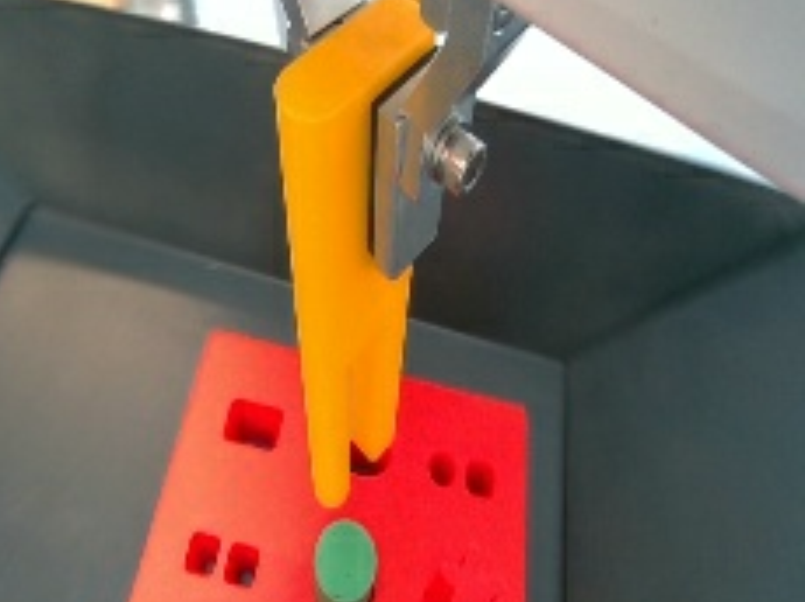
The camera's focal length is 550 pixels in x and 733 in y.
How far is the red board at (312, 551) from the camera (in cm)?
33.9
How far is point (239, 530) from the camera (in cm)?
33.8
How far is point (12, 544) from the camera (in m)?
0.375
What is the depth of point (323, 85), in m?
0.121
